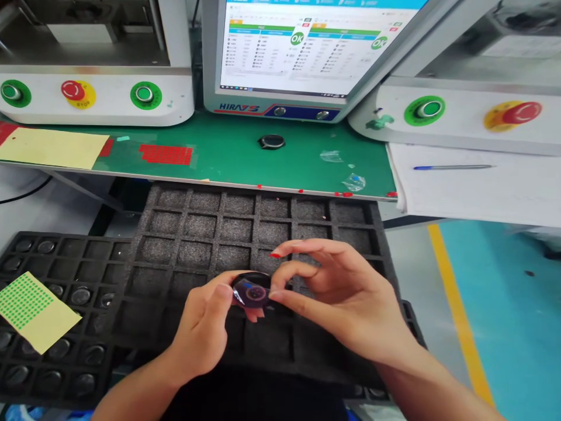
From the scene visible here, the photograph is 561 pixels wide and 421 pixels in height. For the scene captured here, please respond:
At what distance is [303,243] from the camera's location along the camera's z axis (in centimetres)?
17.2

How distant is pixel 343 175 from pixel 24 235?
79.0 cm

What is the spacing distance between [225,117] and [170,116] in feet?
0.42

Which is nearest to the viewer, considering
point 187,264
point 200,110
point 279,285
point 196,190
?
point 279,285

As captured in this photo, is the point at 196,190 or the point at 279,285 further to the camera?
the point at 196,190

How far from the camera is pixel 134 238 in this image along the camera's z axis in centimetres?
26.4

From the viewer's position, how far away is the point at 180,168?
1.006ft

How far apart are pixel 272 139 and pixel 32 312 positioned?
725 millimetres

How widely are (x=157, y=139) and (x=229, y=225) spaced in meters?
0.27

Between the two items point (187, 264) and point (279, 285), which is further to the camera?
point (187, 264)

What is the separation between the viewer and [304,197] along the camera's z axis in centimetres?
41.2

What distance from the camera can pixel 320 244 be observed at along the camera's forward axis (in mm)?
173

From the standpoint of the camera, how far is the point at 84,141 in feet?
0.84

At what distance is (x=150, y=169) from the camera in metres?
0.29

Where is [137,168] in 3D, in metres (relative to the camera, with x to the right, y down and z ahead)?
(-0.252, -0.105, 0.279)

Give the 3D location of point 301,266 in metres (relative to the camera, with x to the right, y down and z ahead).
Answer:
(0.017, 0.070, 0.199)

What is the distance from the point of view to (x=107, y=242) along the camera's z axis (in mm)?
358

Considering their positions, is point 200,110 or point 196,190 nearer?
point 196,190

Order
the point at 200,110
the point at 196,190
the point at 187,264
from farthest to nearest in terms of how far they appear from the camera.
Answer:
the point at 200,110 > the point at 196,190 > the point at 187,264

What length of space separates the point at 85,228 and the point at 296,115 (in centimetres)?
93.9

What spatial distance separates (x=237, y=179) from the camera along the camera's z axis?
0.34 metres

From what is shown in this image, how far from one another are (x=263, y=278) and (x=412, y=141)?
461 millimetres

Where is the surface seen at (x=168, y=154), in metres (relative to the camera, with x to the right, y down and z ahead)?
(-0.205, -0.145, 0.309)
